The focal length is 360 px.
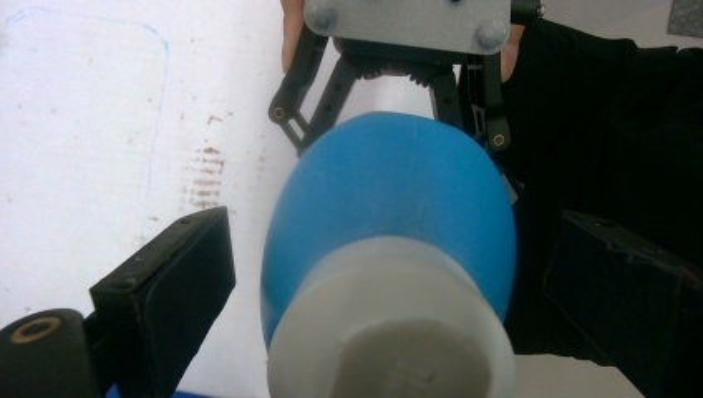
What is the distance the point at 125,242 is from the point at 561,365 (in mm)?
968

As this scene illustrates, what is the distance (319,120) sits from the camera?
6.58 inches

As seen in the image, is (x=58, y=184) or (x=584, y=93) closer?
(x=58, y=184)

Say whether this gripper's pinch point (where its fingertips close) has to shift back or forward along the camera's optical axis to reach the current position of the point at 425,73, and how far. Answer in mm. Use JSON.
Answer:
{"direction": "forward", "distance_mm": 43}

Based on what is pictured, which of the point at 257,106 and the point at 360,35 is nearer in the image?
the point at 360,35

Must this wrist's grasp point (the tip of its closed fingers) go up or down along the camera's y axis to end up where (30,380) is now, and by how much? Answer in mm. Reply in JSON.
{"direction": "down", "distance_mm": 18}

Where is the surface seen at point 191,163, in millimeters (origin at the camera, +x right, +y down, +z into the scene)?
(-169, -38, 379)

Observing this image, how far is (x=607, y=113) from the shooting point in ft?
1.34

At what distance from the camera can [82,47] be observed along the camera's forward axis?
37.7 centimetres

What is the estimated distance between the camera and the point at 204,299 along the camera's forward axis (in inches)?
3.42

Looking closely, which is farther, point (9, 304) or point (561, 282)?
point (9, 304)

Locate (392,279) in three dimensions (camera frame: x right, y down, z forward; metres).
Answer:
(0.008, 0.015, 0.070)

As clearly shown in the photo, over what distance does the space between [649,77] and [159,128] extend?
1.796 feet

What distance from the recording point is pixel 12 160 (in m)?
0.39

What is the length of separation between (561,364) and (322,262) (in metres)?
1.02

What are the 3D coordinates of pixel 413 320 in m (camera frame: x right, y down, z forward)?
(0.011, 0.022, 0.065)

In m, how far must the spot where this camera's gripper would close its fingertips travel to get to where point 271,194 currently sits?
0.28

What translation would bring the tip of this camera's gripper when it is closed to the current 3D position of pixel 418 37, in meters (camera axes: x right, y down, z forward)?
(0.015, -0.068, 0.021)

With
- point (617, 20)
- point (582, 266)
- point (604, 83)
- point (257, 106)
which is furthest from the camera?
point (617, 20)

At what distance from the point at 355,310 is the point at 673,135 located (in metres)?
0.42

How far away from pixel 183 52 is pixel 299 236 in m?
0.36

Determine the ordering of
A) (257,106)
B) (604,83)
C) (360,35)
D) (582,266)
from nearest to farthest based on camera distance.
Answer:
1. (582,266)
2. (360,35)
3. (257,106)
4. (604,83)

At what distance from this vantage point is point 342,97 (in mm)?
163

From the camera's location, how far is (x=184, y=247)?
0.08m

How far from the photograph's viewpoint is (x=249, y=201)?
379 mm

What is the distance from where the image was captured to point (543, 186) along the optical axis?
454 millimetres

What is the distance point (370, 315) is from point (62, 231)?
45.1 cm
